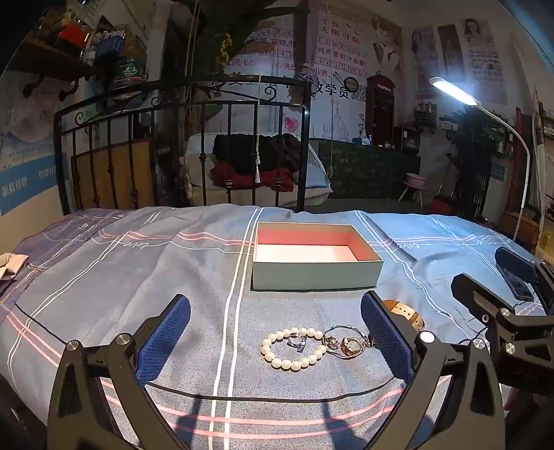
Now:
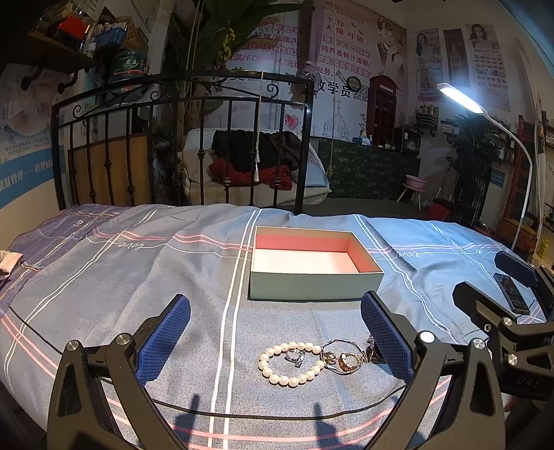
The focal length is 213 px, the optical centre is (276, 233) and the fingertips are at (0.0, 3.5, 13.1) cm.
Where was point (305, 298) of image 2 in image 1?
[307, 288]
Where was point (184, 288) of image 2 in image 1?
[188, 281]
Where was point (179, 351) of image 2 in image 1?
[182, 343]
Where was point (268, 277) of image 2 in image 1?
[271, 266]
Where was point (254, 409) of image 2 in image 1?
[256, 391]
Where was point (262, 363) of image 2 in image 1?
[264, 348]
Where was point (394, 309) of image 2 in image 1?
[396, 297]
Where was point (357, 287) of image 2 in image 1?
[358, 276]
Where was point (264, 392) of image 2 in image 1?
[266, 376]
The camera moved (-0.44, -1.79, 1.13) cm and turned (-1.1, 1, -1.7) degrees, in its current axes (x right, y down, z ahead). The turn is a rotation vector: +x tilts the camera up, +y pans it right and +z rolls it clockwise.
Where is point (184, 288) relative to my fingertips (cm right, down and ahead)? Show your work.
In image 1: (188, 281)
Lens distortion: too large to triangulate
Depth ≈ 28.1 cm
Right of the camera ≈ -13.4 cm
Down from the camera ≈ 8.1 cm
From the fingertips = (right, down, depth) - fingertips = (-13.4, 8.1, 28.1) - (0.0, 3.5, 13.1) = (-13.4, 4.6, 15.0) cm
Is that point where the fingertips would close? no
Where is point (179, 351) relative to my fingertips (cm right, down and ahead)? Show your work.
In image 1: (182, 343)
Lens distortion: too large to triangulate
Depth ≈ 18.7 cm
Right of the camera ≈ -10.5 cm
Down from the camera ≈ 12.8 cm
From the fingertips = (right, down, depth) - fingertips = (-10.5, 12.8, 18.7) - (0.0, 3.5, 13.1) = (-10.5, 9.3, 5.6) cm
Is that point where the fingertips would close? no
